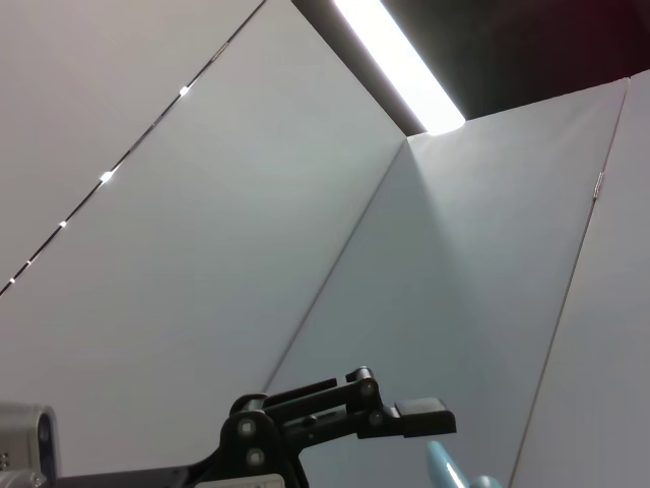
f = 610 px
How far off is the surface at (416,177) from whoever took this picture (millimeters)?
roughly 1081 mm
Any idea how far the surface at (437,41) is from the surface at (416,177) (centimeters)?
roughly 243.7 cm
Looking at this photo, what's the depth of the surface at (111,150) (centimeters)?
roughly 79.2 cm
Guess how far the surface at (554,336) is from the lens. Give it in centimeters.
roughly 66.3 cm
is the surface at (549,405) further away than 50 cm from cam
yes
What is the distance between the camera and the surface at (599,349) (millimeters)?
roughly 617 mm
